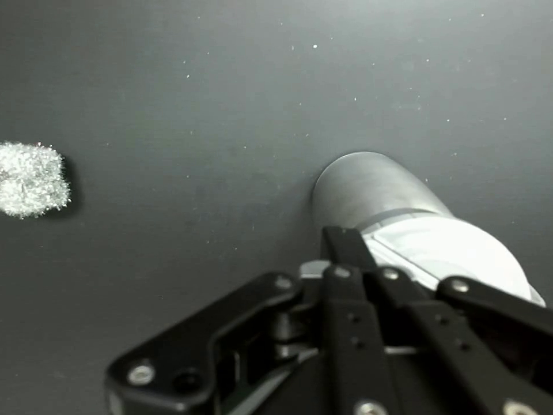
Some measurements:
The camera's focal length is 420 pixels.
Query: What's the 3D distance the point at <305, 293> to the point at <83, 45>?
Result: 37.7 centimetres
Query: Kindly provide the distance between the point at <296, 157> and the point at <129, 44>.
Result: 19.0 centimetres
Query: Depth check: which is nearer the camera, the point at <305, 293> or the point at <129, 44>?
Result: The point at <305, 293>
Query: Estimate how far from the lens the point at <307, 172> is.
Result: 41.1 centimetres
